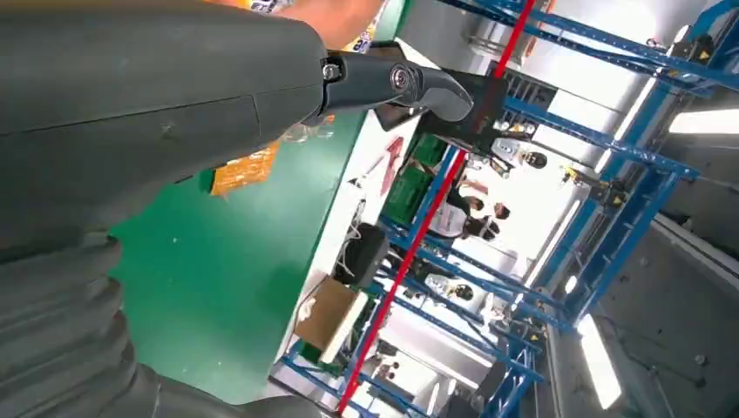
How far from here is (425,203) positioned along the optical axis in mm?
2635

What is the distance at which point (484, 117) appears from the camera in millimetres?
1747

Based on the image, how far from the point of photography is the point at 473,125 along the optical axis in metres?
1.79

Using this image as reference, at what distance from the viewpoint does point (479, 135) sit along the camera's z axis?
178.2 cm

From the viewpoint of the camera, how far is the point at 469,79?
5.642 ft

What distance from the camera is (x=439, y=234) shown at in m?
3.13
